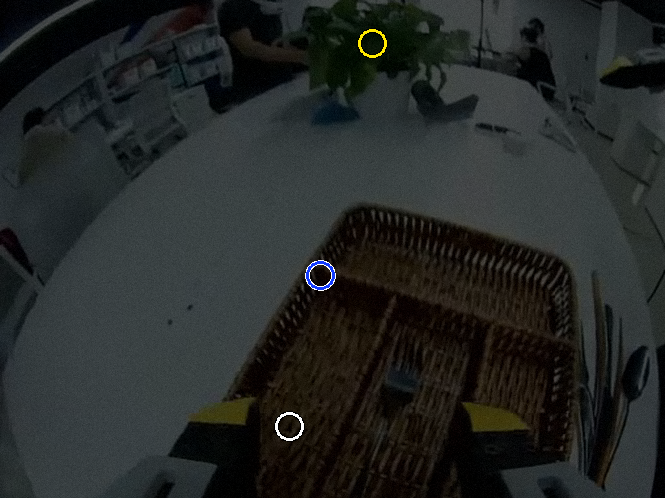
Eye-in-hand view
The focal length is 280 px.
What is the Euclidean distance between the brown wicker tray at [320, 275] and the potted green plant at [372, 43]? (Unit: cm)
45.1 centimeters
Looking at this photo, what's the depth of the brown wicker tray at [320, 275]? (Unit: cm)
25.8 centimeters
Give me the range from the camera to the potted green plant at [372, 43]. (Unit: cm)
41.4 centimeters
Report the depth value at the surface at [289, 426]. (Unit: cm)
19.1 centimeters
